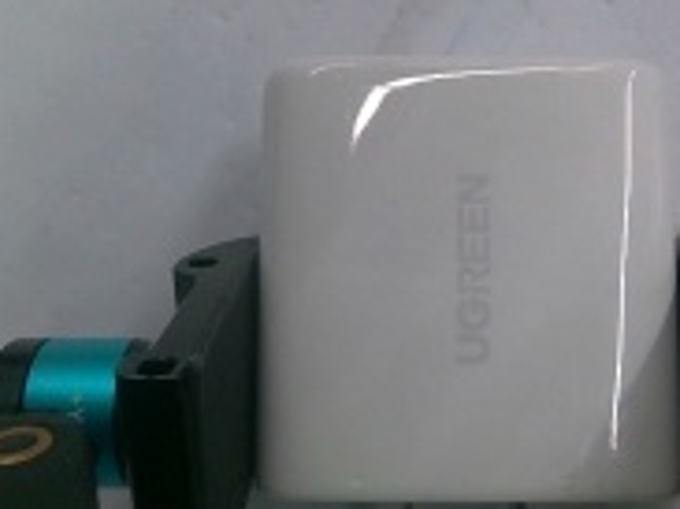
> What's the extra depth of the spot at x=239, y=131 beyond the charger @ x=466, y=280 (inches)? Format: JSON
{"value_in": 1.5}
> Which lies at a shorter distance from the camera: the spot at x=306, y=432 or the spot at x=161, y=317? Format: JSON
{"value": "spot at x=306, y=432"}
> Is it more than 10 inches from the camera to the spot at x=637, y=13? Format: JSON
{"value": false}
